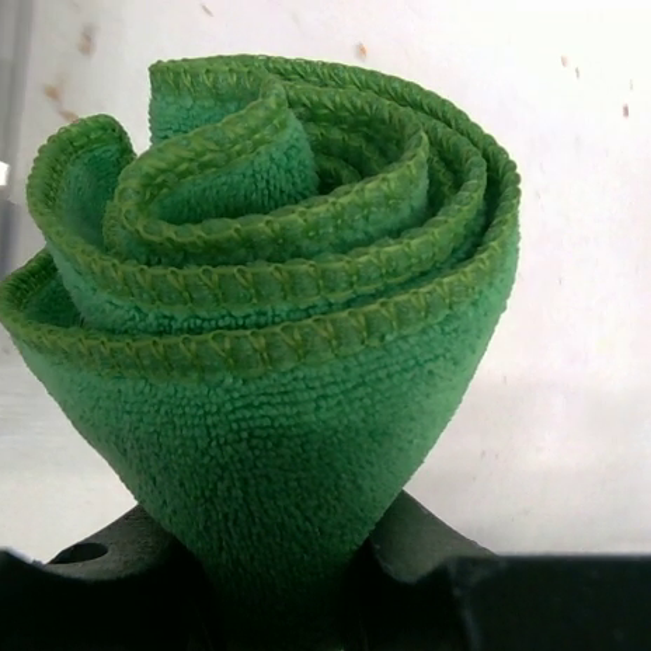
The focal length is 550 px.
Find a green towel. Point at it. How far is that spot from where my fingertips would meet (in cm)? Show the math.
Where the fingertips would meet: at (293, 431), depth ≈ 14.8 cm
Green towel: at (260, 305), depth ≈ 6.0 cm
Ahead = object depth - fingertip depth = 6.0 - 14.8 = -8.8 cm
Right of the fingertips ≈ 0.1 cm
Down from the fingertips ≈ -2.8 cm
Straight-line distance = √(ahead² + right² + down²) = √((-8.8)² + 0.1² + (-2.8)²) = 9.2 cm
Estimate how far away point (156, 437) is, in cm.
6.5
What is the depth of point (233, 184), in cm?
7.3
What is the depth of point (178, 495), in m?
0.070
